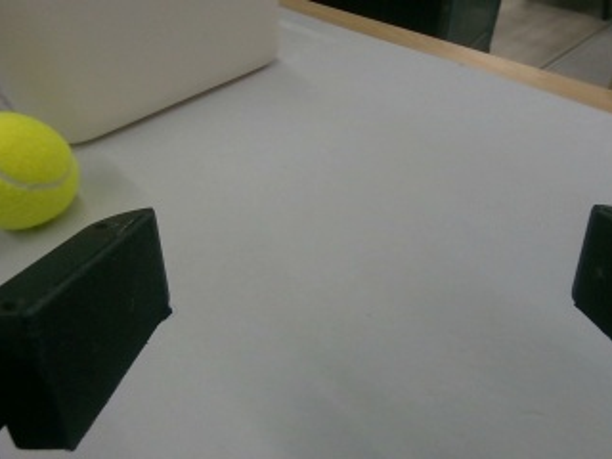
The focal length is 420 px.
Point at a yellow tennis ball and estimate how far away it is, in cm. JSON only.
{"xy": [6, 167], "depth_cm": 21.5}
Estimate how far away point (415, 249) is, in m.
0.242
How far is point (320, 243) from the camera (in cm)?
24.5
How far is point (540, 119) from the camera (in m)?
0.353
